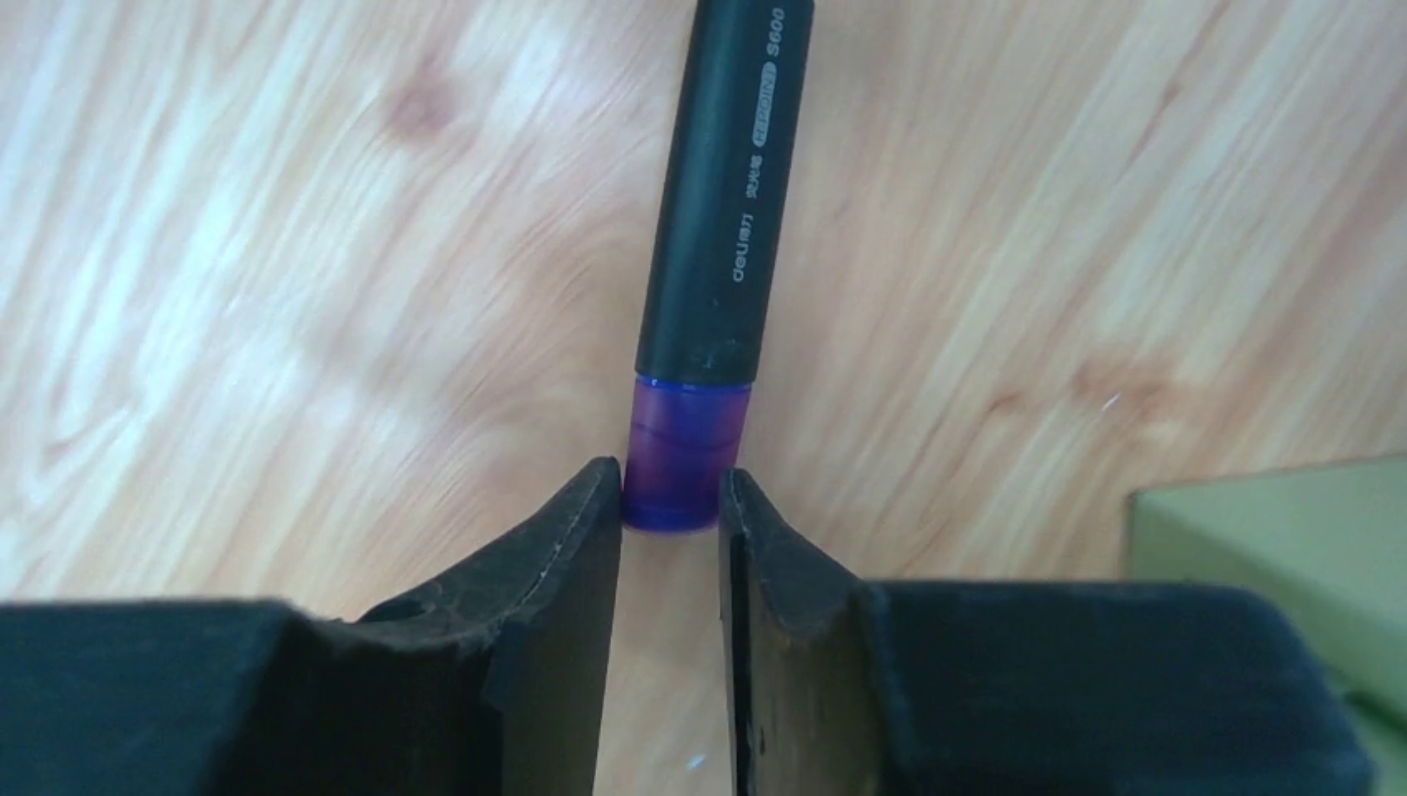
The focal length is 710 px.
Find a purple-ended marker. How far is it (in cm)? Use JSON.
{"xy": [745, 67], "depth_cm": 12.4}
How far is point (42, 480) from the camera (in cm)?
14.4
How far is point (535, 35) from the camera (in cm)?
13.7
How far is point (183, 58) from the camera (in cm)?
13.0
